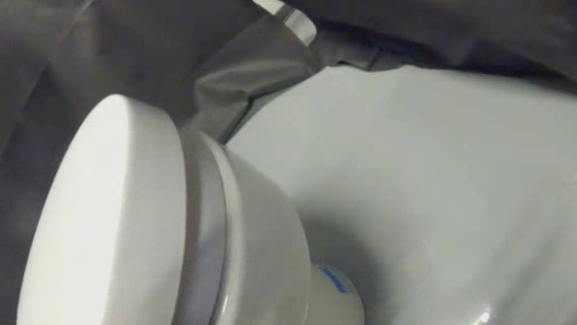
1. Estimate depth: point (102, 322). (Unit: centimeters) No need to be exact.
12 cm
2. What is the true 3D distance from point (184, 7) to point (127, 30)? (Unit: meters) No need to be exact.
0.14 m
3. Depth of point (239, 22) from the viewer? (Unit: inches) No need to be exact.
30 in
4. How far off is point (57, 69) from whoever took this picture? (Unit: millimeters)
647 mm
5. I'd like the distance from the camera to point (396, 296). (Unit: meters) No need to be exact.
0.46 m
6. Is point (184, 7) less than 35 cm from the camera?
no
